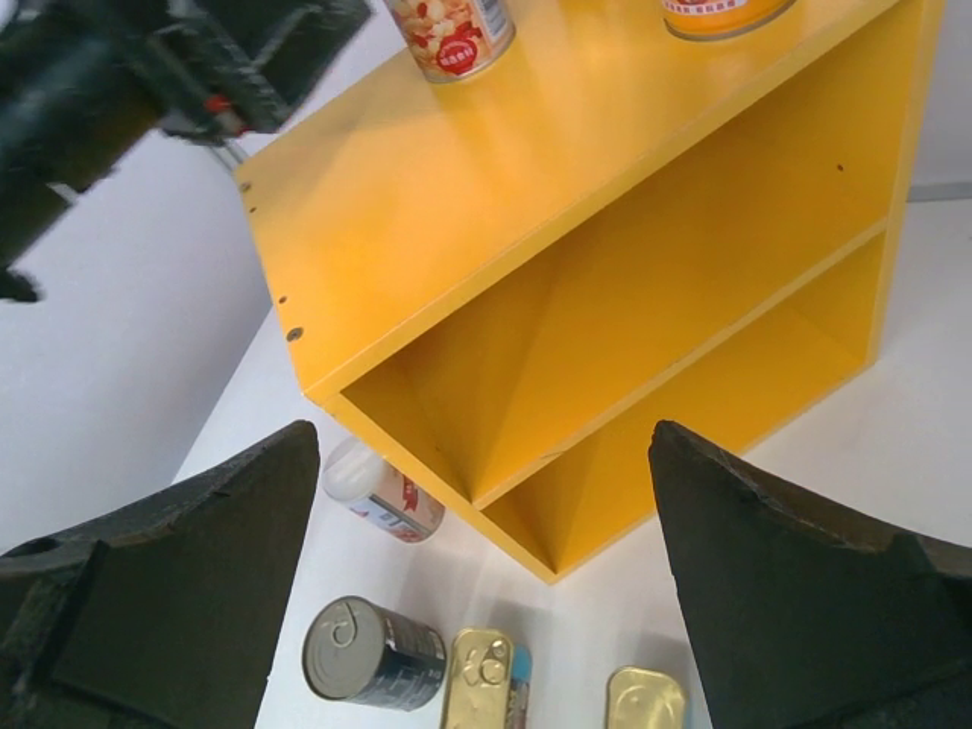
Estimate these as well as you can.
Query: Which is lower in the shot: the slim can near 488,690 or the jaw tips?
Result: the slim can near 488,690
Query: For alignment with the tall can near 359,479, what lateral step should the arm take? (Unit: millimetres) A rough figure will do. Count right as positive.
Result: -112
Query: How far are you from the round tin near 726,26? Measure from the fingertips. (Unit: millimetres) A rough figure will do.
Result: 241
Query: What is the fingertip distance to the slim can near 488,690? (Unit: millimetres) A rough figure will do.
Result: 381
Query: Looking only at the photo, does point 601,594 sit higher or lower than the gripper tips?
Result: lower
